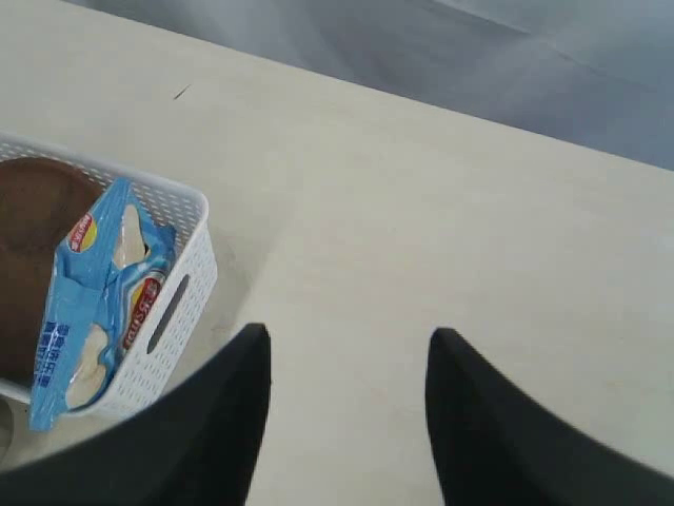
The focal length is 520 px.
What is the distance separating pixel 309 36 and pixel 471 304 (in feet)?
2.044

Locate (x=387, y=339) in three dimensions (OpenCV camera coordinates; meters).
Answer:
(0.037, 0.079, 0.380)

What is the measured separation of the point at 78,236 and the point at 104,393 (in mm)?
83

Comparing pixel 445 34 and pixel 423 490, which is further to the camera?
pixel 445 34

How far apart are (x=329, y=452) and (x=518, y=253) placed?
0.688 feet

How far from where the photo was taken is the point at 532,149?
46.5 centimetres

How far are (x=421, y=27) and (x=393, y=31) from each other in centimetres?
4.7

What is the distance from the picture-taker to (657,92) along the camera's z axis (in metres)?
0.701

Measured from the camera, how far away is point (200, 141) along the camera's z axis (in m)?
0.469

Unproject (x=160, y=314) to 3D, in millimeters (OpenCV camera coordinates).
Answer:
(-105, 49, 312)

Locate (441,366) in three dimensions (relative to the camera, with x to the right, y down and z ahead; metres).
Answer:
(0.021, 0.027, 0.104)

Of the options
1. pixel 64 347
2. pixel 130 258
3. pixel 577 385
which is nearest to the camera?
pixel 64 347

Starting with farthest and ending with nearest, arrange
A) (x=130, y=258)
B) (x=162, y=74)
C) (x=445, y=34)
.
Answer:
1. (x=445, y=34)
2. (x=162, y=74)
3. (x=130, y=258)

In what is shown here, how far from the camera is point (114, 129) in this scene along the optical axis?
0.476m

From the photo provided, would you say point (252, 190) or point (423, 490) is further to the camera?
point (252, 190)

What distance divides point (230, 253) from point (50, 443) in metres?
0.174

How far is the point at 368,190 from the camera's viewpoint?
17.48 inches

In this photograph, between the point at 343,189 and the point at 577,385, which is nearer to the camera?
the point at 577,385

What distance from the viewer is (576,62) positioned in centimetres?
71.1

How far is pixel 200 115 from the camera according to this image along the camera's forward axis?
0.484m

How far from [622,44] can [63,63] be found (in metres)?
0.653

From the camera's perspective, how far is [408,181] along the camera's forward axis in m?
0.448

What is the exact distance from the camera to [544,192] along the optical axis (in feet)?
1.454
